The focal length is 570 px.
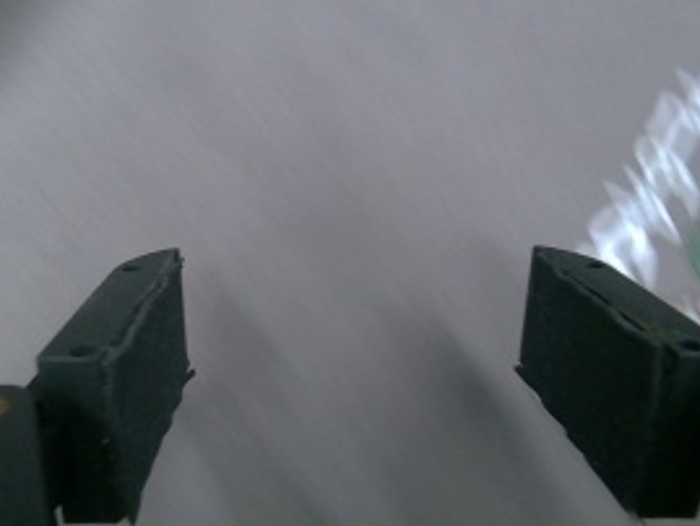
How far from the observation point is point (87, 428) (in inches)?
2.54

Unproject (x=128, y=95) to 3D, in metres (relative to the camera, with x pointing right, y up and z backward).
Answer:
(-0.064, 0.049, -0.158)

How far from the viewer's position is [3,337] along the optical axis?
130 mm

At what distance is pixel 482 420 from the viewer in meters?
0.133

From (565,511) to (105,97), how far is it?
15.8 cm

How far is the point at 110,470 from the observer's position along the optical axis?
6.6 centimetres

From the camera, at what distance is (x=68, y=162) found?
0.149 m

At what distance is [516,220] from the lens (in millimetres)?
153

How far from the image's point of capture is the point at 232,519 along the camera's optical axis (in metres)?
0.120

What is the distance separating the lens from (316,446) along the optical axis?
0.127 metres

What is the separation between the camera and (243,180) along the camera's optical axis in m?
0.150

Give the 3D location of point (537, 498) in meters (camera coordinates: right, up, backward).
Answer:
(0.041, -0.051, -0.128)

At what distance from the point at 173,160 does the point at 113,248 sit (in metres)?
0.029

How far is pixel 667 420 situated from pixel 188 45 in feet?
0.505

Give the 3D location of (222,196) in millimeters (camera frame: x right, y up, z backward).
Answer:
(-34, 18, -148)

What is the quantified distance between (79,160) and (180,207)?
0.033 metres
